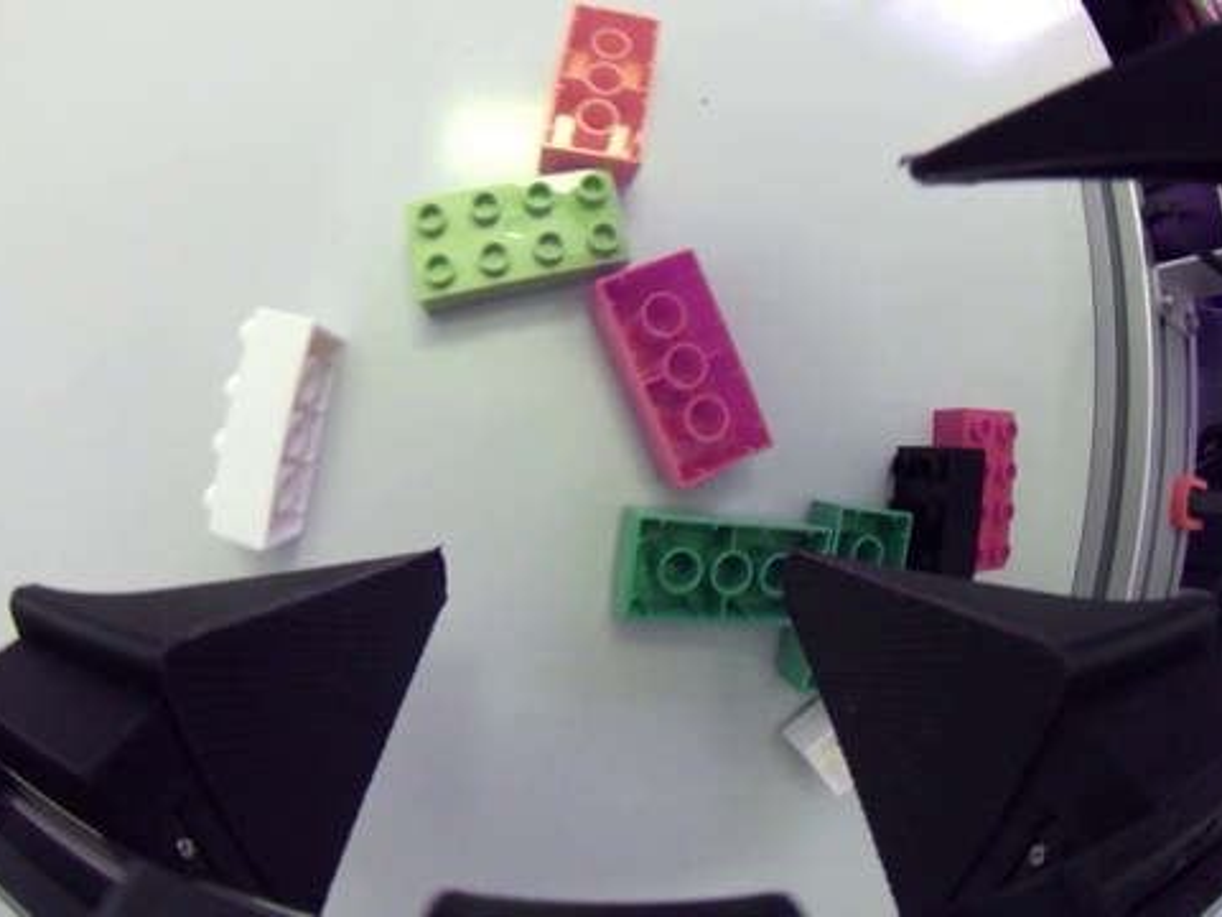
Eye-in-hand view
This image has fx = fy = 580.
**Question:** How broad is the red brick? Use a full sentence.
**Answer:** The width of the red brick is 3.5 cm.

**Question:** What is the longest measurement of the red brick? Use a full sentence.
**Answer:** The true length of the red brick, not its pixel size, is 6.4 cm.

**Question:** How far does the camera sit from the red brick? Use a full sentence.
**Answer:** In camera coordinates, the red brick has a depth of 16.6 cm.

